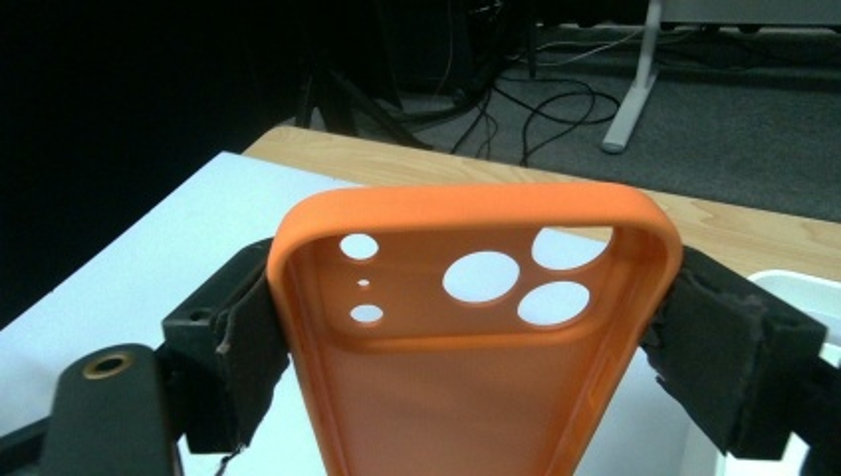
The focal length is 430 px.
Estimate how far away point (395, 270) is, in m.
0.083
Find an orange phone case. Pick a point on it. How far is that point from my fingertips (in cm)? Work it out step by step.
Where the fingertips would meet: pixel (453, 262), depth ≈ 11.2 cm
Orange phone case: pixel (453, 389), depth ≈ 10.3 cm
Forward = object depth - fingertip depth = 10.3 - 11.2 = -0.9 cm
Right of the fingertips ≈ -0.1 cm
Down from the fingertips ≈ 3.0 cm
Straight-line distance = √(forward² + right² + down²) = √((-0.9)² + (-0.1)² + 3.0²) = 3.1 cm
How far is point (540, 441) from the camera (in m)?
0.124
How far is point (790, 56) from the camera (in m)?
1.503
